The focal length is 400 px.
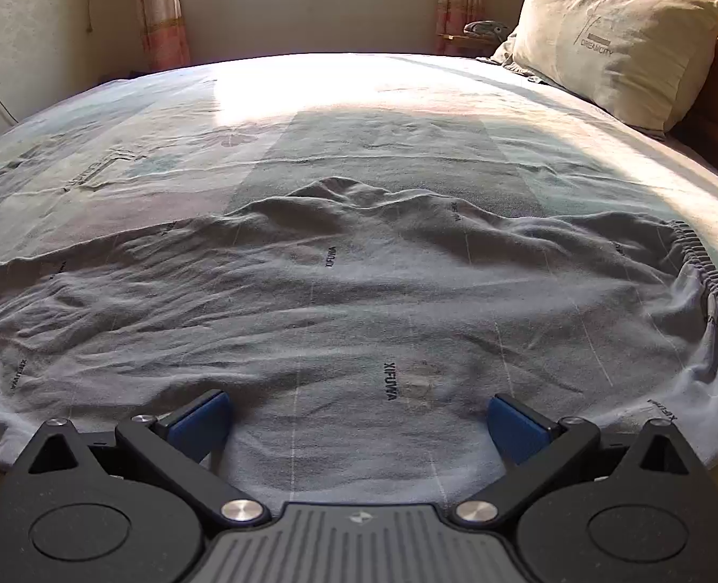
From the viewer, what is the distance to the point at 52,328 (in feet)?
0.580

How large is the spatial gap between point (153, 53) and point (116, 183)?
2493 mm

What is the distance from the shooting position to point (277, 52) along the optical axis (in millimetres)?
2195

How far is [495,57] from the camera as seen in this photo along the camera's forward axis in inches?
52.32

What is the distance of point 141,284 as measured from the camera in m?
0.203

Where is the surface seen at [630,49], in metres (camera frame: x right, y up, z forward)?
(0.506, 0.459, 0.512)

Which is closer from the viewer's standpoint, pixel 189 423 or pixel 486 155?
pixel 189 423

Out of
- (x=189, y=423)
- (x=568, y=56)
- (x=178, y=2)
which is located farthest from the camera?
(x=178, y=2)

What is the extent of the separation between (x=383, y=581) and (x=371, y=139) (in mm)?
410

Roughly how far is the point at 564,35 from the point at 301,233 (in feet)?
2.879

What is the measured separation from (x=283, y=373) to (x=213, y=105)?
0.584 m

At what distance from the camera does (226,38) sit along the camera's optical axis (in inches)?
83.60

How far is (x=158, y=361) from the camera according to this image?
16.3 centimetres

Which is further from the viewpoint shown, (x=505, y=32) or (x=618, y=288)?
(x=505, y=32)

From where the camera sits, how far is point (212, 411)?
12.4cm

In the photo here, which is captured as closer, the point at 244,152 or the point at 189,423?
the point at 189,423

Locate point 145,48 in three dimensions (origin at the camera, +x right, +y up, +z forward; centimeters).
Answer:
(-146.1, 167.5, 206.3)

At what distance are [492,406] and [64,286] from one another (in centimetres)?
24.9

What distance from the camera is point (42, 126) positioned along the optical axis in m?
0.722

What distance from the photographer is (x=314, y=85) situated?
0.657 metres

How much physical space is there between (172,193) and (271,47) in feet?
7.933

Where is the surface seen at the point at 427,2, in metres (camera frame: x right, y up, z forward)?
(0.419, 1.795, 1.964)

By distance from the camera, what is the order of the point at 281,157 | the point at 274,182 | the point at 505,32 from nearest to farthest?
the point at 274,182, the point at 281,157, the point at 505,32
